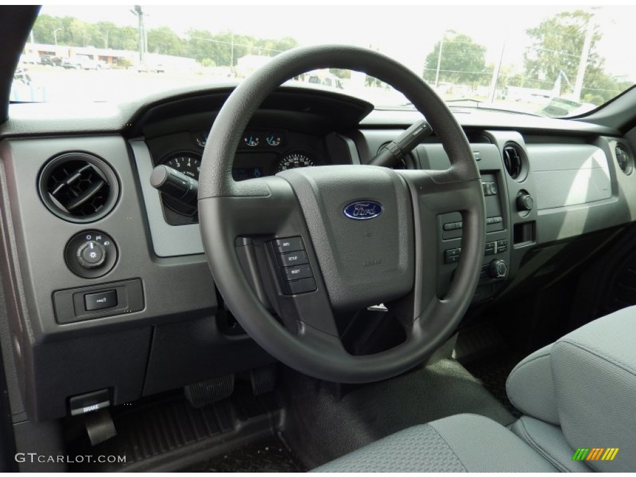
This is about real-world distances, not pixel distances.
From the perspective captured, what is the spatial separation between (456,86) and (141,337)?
1.30 metres

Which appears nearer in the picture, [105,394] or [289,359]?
[289,359]

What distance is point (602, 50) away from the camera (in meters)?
2.03

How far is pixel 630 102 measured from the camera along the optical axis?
86.7 inches

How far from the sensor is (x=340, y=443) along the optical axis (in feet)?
4.77

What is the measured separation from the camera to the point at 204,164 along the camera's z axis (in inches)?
32.4

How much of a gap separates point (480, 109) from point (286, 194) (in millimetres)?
1395

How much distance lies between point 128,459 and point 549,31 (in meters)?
2.07

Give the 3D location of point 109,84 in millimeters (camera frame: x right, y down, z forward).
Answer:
(-491, -362, 1195)

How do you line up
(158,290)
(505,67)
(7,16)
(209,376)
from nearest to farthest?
(7,16) < (158,290) < (209,376) < (505,67)

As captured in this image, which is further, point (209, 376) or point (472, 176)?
point (209, 376)

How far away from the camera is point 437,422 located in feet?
3.06

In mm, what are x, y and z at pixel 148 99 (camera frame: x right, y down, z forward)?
(-354, -291, 1062)

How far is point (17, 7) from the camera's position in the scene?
0.71 m

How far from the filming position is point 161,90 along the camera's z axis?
1.10m

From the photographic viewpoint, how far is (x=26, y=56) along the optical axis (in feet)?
3.14

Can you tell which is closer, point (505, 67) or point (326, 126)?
point (326, 126)

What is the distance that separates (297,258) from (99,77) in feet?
2.23

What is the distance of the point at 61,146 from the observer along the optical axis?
1018 mm

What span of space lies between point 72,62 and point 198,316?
0.63 metres

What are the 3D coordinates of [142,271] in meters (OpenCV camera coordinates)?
(-0.37, 0.07, 1.06)

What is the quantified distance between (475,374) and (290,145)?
1200 millimetres

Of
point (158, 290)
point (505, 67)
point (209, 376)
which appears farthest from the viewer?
point (505, 67)
